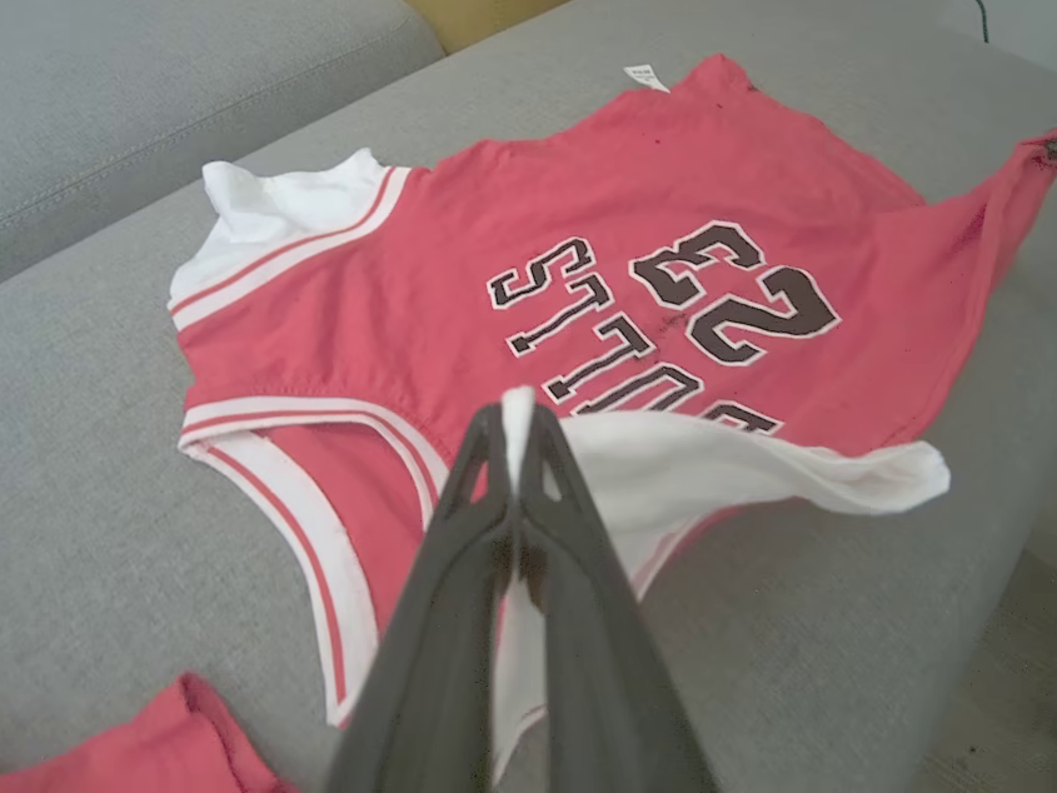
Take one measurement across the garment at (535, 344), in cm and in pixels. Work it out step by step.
Actual span ≈ 43.2 cm
Endpoints: (213, 466), (1042, 152)
Span in the image = √((1042 - 213)² + (466 - 152)²) = 886 px
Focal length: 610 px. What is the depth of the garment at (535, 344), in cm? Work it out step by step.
Distance = focal length · actual span / span in the image = 610 · 43.2 / 886 = 29.7 cm
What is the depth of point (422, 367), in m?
0.291
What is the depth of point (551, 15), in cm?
57.9
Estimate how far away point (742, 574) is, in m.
0.252
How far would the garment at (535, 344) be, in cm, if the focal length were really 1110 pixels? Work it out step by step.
Distance = focal length · actual span / span in the image = 1110 · 43.2 / 886 = 54.1 cm
